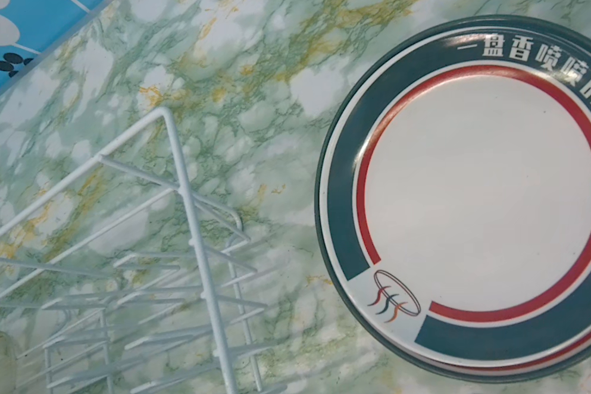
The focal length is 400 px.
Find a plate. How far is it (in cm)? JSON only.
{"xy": [496, 174], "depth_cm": 23.9}
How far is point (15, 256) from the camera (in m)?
0.462
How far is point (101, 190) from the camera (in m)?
0.411
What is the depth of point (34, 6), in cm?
48.2
